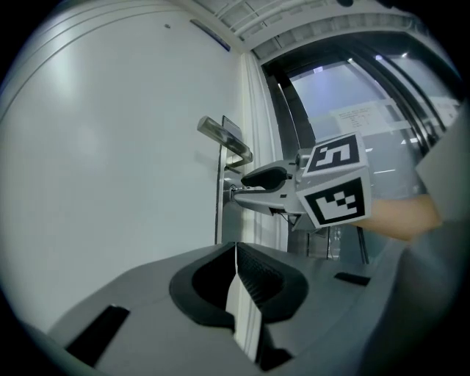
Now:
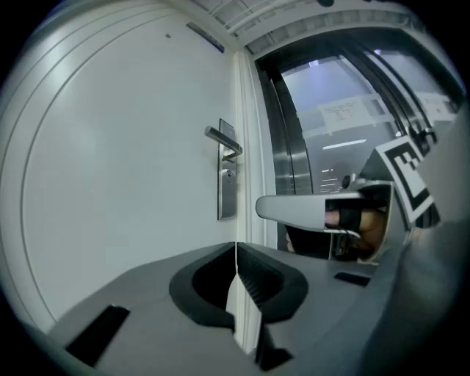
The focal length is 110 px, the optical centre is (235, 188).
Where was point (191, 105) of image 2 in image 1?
[185, 96]
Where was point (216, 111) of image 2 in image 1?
[219, 107]
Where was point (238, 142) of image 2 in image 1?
[245, 145]
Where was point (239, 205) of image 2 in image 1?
[245, 231]
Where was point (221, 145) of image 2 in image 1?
[223, 149]
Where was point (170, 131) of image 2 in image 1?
[149, 126]
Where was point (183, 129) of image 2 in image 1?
[169, 124]
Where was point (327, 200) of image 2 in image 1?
moved
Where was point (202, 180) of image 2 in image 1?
[193, 198]
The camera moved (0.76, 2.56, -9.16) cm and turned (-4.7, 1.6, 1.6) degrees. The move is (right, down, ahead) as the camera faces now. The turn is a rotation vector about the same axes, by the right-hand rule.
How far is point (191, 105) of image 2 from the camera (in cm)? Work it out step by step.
Match in image 1: (185, 96)
Lens distortion: too large to triangulate
Estimated depth: about 25.8 cm
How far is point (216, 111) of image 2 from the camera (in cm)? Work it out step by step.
Match in image 1: (219, 107)
Lens distortion: too large to triangulate
Estimated depth: about 33.4 cm
